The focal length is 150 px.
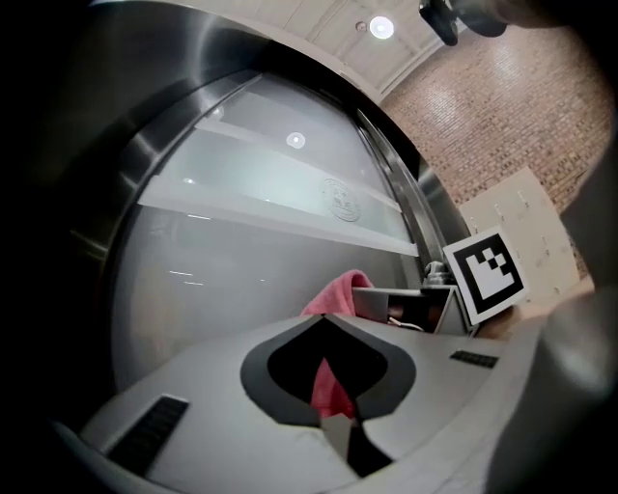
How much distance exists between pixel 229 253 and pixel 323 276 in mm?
152

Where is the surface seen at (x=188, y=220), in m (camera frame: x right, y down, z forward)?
(-0.167, -0.033, 0.155)

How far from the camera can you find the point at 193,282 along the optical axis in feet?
0.46

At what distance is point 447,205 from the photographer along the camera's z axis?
1.07m

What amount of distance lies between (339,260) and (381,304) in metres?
0.15

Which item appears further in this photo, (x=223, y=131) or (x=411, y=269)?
(x=411, y=269)

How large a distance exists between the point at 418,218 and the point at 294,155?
18.19 inches

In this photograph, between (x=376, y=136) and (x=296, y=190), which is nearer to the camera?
(x=296, y=190)

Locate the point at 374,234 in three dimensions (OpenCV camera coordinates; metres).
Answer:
(0.164, -0.029, 0.386)

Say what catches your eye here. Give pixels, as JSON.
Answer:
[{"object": "pink strip", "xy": [328, 383]}]

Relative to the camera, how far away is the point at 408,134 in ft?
6.30

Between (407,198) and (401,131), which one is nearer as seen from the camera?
(407,198)

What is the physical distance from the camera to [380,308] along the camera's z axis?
0.14 m

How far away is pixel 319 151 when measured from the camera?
15.57 inches

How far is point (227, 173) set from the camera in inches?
8.24

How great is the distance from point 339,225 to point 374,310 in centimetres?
21.0

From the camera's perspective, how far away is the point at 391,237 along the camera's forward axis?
44.1 cm

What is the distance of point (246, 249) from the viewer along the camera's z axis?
0.19m
